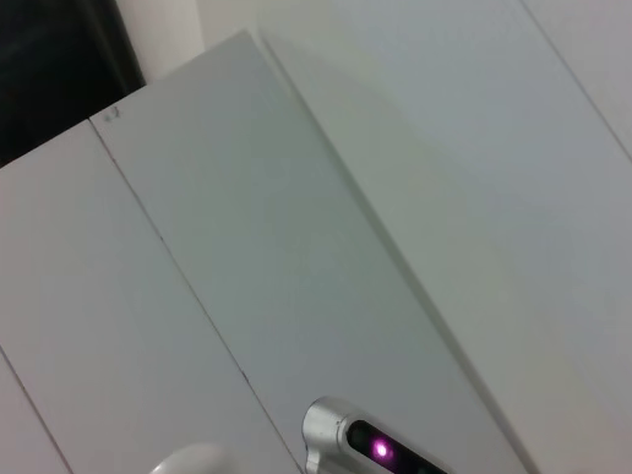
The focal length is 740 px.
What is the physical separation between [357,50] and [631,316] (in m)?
0.500

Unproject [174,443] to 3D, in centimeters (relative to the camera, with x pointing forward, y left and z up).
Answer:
(140.8, 26.7, -39.2)

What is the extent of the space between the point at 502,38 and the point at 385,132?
41.7 cm

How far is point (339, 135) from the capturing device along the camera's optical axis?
1.290 metres

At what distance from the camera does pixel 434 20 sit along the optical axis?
2.548 feet

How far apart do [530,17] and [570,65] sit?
0.171 ft

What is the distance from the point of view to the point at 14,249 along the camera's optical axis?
4.813 ft

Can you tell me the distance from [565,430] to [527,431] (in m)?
0.166

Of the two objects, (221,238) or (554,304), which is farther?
(221,238)

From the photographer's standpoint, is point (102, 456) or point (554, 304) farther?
point (102, 456)

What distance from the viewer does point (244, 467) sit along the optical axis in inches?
55.01

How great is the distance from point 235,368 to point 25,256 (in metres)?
0.463

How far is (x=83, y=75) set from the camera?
3.489 metres

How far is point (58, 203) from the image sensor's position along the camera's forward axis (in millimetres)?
1475

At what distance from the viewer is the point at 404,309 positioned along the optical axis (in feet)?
4.675

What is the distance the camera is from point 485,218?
0.936 metres

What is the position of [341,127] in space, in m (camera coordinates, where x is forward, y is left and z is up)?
(1.261, -0.043, 0.185)

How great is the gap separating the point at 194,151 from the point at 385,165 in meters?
0.470

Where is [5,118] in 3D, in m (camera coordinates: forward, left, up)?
(3.524, 1.433, 0.548)

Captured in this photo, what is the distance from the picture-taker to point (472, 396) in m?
1.399
